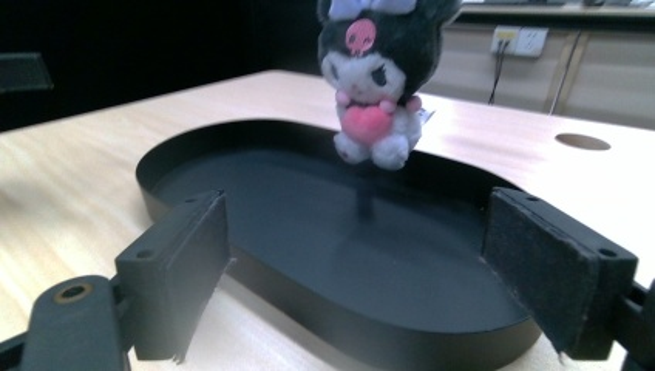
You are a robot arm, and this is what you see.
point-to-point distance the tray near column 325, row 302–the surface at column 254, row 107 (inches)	15.1
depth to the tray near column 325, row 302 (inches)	5.6
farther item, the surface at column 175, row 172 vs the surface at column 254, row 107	surface at column 254, row 107
